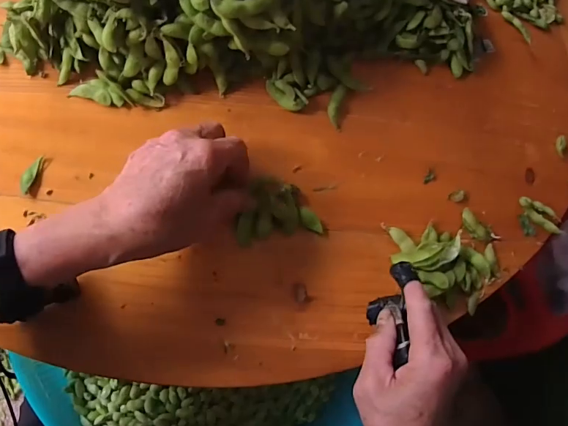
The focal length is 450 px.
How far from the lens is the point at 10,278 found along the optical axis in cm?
22.7

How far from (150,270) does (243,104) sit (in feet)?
0.542

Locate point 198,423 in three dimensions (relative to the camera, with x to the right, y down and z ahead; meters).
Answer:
(-0.073, 0.210, 0.406)

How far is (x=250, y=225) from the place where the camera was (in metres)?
0.360

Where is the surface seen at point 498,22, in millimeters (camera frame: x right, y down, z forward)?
(282, -218, 478)

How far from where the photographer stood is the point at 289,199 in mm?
364

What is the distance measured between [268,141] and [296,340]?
0.168 metres

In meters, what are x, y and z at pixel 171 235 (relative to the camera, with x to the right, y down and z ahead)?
(-0.070, 0.015, 0.274)

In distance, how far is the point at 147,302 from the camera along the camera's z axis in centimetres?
33.5

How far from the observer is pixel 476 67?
17.67 inches

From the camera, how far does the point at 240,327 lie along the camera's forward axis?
13.49 inches

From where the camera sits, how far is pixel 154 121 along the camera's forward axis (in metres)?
0.372

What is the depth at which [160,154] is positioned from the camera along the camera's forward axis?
0.284 metres

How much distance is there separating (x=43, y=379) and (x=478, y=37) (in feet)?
1.958

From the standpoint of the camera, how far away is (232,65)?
0.380 meters
